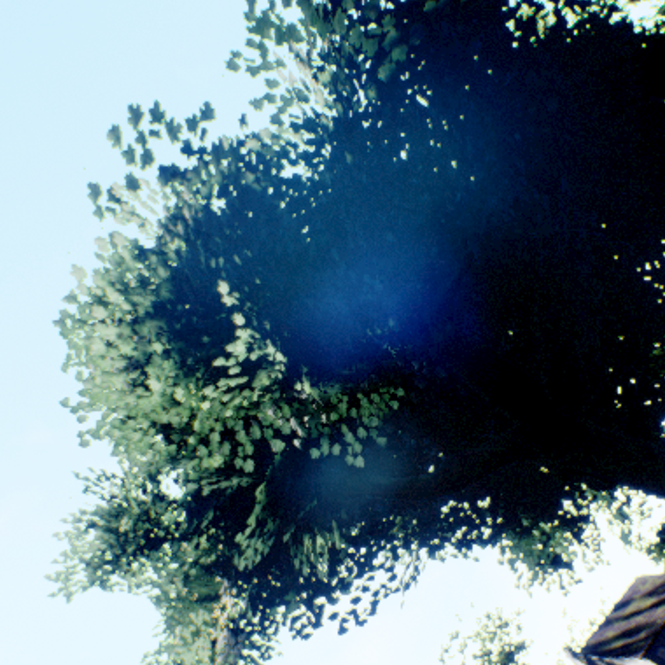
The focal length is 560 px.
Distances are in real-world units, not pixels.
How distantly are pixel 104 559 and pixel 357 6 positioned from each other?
24.5 meters

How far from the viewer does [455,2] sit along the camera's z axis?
17.6 metres

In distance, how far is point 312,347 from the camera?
17330 millimetres

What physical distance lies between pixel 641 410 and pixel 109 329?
27.6 metres

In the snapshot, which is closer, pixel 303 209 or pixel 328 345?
pixel 328 345

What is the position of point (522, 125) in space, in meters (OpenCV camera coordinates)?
(6.40, -6.82, 19.56)

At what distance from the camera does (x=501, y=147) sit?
18869 mm

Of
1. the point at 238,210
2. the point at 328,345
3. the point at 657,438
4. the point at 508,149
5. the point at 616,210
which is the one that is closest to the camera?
the point at 328,345

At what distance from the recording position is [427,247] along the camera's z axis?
78.6 feet

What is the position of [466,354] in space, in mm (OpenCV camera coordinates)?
(4941, 900, 20491)

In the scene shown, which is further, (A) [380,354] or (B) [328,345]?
(B) [328,345]

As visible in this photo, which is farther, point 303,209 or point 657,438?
point 657,438

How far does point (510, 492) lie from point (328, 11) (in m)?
22.7

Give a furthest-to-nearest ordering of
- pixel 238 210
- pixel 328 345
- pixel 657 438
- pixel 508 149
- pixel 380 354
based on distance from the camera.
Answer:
pixel 657 438 → pixel 238 210 → pixel 508 149 → pixel 328 345 → pixel 380 354

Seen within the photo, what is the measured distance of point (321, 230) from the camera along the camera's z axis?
948 inches

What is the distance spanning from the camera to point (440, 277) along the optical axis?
24.2 meters

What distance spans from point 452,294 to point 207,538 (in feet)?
47.4

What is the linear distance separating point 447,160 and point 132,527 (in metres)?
19.6

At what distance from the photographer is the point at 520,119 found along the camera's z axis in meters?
19.6

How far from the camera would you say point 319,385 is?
53.4ft

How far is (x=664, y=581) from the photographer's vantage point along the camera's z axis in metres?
47.4

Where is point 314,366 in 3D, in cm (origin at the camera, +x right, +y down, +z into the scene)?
(-55, 113, 1711)

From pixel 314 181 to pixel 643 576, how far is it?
170 ft
